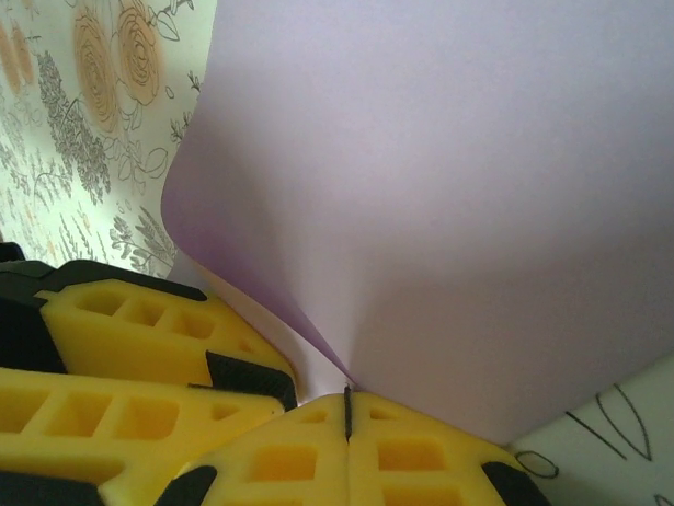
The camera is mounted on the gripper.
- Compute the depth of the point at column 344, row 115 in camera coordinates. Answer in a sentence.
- Along the camera's viewing axis, the point at column 344, row 115 is 2.9in out.
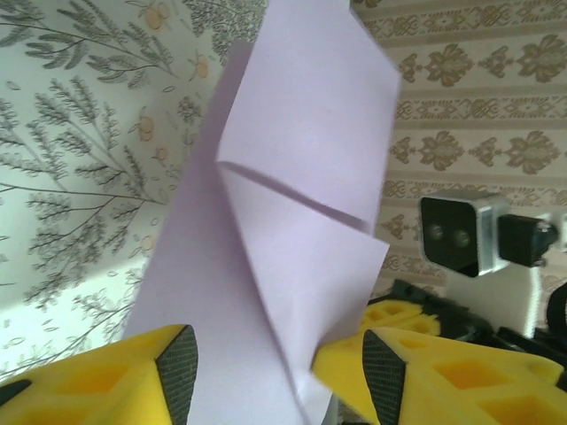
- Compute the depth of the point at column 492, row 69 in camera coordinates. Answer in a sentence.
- Along the camera's viewing axis, the point at column 492, row 69 is 21.2in out.
